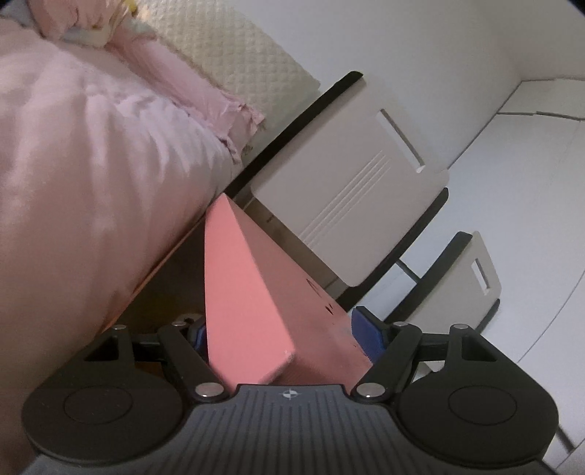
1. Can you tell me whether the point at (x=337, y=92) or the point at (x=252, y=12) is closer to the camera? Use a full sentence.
Of the point at (x=252, y=12) and the point at (x=337, y=92), the one nearer the lens is the point at (x=337, y=92).
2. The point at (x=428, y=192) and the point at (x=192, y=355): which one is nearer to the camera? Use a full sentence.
Of the point at (x=428, y=192) and the point at (x=192, y=355), the camera is closer to the point at (x=192, y=355).
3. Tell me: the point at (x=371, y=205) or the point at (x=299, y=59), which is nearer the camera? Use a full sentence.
In this photo, of the point at (x=371, y=205) and the point at (x=299, y=59), the one closer to the camera is the point at (x=371, y=205).
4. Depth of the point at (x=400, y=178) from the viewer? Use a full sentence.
The camera's distance to the point at (x=400, y=178) comes out to 49.4 centimetres.
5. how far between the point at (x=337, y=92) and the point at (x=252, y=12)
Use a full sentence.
Measured in 3D, the distance from the point at (x=337, y=92) to the point at (x=252, y=12) is 105.7 centimetres.
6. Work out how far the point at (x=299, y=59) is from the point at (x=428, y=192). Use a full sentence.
The segment joining the point at (x=299, y=59) and the point at (x=428, y=192) has a length of 100.1 centimetres.
